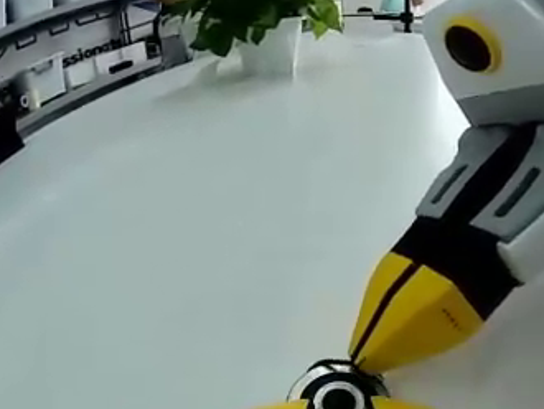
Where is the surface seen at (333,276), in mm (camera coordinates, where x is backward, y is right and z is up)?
(-200, 36, -42)

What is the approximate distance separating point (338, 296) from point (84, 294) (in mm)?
181

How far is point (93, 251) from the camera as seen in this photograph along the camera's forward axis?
0.876 feet

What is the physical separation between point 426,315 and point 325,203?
6.69 inches

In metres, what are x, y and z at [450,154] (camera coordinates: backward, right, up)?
(-0.316, 0.177, 0.055)

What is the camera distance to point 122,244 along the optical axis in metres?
0.267

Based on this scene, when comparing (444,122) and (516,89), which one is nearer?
(516,89)

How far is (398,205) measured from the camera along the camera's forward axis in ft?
0.825

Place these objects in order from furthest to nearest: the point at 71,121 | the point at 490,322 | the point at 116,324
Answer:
the point at 71,121 → the point at 116,324 → the point at 490,322

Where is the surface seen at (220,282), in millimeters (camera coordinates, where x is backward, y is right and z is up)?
(-211, -33, -47)

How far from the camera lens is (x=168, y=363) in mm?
165

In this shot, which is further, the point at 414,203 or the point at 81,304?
the point at 414,203

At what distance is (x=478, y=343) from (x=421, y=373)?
36 millimetres

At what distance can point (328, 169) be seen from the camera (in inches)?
12.48

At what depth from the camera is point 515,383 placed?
0.115m

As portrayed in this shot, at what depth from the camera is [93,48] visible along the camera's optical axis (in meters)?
2.353

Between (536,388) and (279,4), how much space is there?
0.722 m

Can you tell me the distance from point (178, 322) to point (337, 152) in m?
0.231

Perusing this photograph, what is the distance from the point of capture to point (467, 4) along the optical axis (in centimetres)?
10.6

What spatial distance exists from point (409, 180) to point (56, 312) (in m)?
0.301

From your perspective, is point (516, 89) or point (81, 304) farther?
point (81, 304)

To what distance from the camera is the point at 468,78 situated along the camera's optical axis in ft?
0.425

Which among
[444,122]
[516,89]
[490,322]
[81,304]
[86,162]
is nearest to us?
[516,89]
